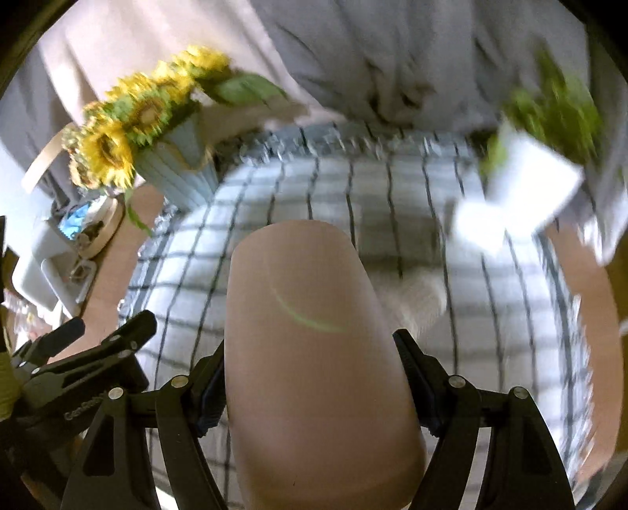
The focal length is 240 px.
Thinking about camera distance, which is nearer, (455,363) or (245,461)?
(245,461)

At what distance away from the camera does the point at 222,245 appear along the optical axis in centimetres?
31.5

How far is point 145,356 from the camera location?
0.254 m

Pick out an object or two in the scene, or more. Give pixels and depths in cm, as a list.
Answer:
- tall beige cup [314, 353]: 7.5 cm
- checked cloth [393, 196]: 29.5 cm

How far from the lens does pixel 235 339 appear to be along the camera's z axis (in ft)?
0.289

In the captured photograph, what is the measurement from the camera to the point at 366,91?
0.245 metres

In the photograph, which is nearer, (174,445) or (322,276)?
(174,445)

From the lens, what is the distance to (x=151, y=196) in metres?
0.437

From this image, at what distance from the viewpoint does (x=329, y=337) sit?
79mm

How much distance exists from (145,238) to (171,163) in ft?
0.629

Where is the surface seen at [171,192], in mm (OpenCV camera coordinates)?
(-206, -103, 293)

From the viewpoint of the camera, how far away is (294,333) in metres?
0.080

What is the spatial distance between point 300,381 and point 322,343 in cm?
1.5

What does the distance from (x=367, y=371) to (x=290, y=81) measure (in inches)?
12.37

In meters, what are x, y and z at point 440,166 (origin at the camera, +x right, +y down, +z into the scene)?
(0.186, -0.144, 0.303)

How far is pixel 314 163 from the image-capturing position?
1.168 feet

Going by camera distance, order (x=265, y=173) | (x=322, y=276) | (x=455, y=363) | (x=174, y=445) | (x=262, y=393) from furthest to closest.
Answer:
(x=265, y=173)
(x=455, y=363)
(x=322, y=276)
(x=262, y=393)
(x=174, y=445)

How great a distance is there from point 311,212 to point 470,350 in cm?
24.8
